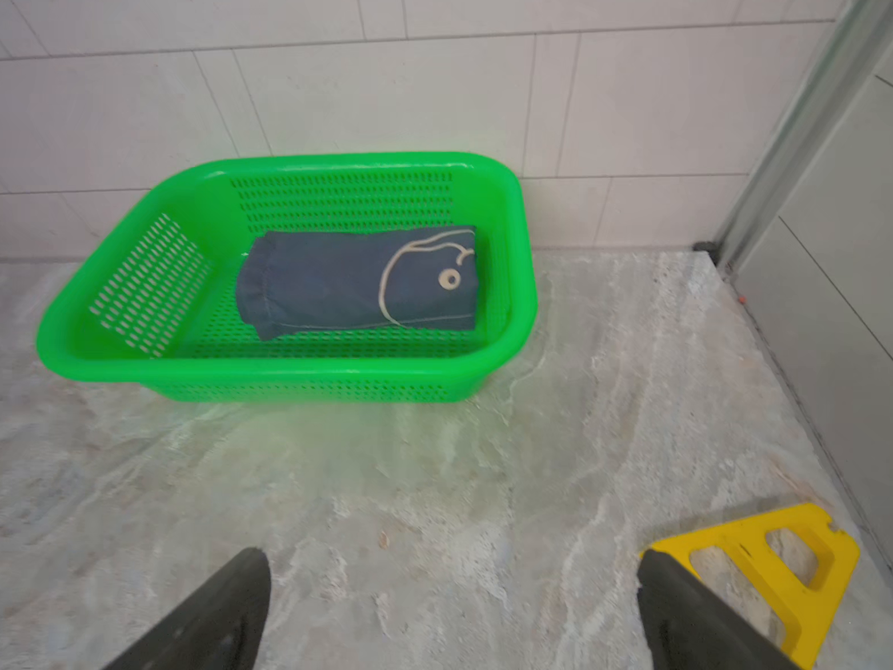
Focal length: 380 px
Would the cloth make it through a 0.2 m-wide passage?
Options: Yes | No
Yes
What's the end-to-end length of the cloth?
Options: 0.056 m | 0.090 m | 0.145 m | 0.234 m
0.234 m
